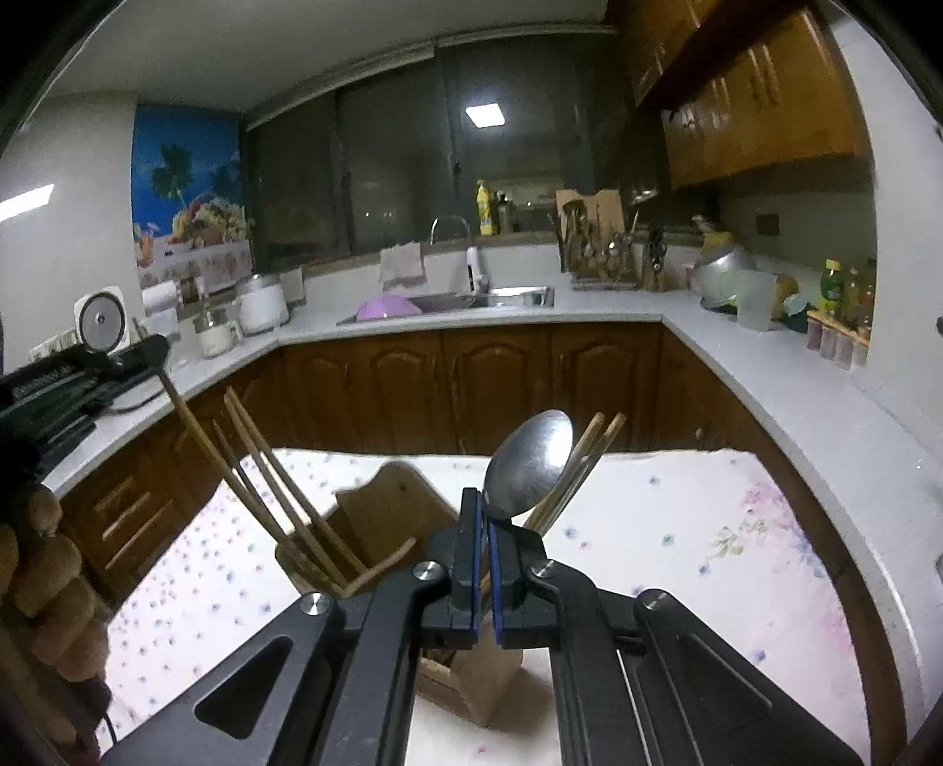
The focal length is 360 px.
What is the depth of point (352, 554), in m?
0.229
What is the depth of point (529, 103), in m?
1.324
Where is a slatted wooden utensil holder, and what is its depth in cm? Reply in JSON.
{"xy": [388, 519], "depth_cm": 21.3}
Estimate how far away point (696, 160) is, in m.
0.955
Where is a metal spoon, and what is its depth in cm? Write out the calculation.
Position in the image: (528, 461)
Edges: (494, 518), (559, 411)
Apparent size = sqrt((559 - 494)^2 + (518 - 411)^2) = 125 px
Real size: about 3.7 cm
Distance from the camera = focal length * real size / apparent size = 360 * 3.7 / 125 = 10.7 cm
